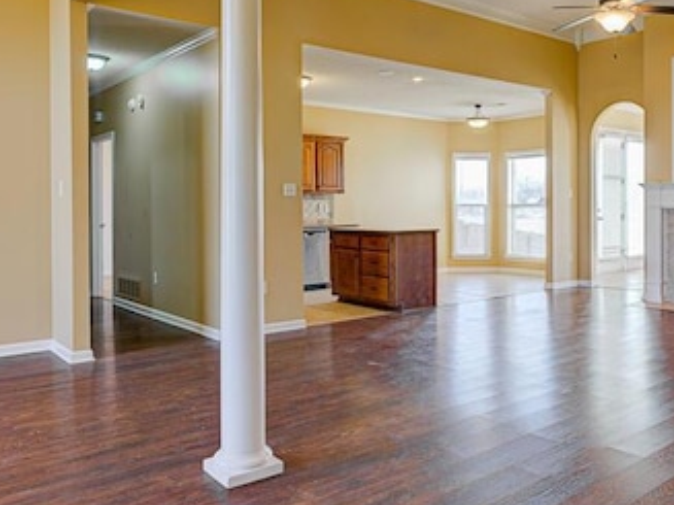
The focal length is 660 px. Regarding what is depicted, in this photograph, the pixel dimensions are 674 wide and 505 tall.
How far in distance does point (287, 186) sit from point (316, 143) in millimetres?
4175

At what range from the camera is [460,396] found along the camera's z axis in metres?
3.85

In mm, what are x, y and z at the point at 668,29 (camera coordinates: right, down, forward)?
(3620, -2430, 6675)

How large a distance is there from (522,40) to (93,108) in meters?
5.41

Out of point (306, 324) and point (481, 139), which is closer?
point (306, 324)

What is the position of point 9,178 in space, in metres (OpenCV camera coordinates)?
(-2.33, -0.55, 5.15)

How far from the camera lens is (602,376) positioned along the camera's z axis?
416 cm

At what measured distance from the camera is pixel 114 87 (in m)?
8.12

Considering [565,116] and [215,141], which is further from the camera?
[565,116]

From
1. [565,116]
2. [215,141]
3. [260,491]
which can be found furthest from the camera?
[565,116]

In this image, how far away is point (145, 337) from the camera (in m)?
5.98

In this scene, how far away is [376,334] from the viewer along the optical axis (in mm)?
5829

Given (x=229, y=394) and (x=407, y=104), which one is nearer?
(x=229, y=394)

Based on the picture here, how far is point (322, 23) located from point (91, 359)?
3.35 m

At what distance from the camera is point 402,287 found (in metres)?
7.23

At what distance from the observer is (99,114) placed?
857cm

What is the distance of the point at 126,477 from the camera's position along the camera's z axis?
2951 mm

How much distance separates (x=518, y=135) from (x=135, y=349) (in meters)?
7.86

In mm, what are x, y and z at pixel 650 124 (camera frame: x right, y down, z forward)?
(3490, -1420, 6900)

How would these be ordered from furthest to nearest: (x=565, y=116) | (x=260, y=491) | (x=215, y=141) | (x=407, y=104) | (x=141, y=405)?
(x=407, y=104), (x=565, y=116), (x=215, y=141), (x=141, y=405), (x=260, y=491)

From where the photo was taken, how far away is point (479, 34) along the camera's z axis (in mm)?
7158

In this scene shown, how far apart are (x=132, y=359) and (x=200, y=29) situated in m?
2.69

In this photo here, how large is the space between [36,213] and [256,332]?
310 cm
